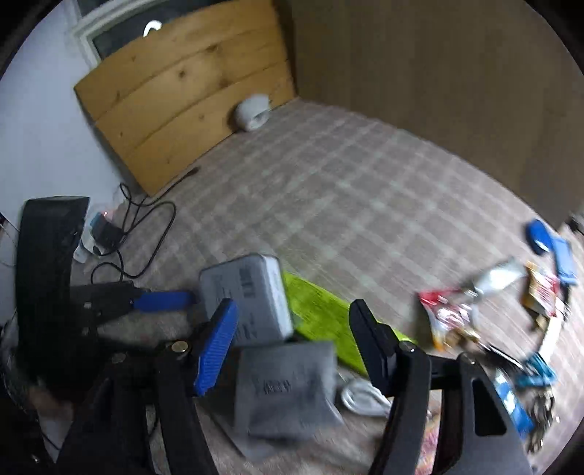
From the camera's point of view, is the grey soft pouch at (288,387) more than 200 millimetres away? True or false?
false
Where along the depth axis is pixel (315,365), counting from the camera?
~14.0 centimetres
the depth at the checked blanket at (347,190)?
~25.3 centimetres
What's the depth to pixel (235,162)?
~33.0 centimetres
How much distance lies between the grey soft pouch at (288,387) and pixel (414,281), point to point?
~13.7 centimetres
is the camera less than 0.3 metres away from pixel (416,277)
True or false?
true
